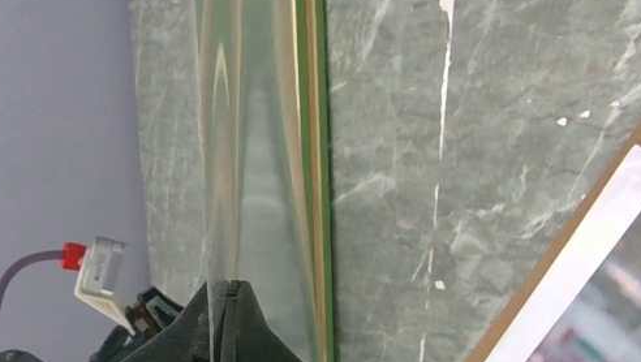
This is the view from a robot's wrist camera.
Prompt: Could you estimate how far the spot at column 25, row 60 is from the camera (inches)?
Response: The depth is 25.9 in.

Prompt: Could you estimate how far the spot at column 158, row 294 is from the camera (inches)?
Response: The depth is 16.9 in.

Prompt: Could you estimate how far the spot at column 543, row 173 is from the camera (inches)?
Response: The depth is 11.3 in.

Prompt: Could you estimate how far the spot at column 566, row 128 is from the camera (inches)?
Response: The depth is 10.9 in.

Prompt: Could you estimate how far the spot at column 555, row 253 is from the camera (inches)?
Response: The depth is 11.1 in.

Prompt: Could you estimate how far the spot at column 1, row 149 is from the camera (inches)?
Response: The depth is 26.0 in.

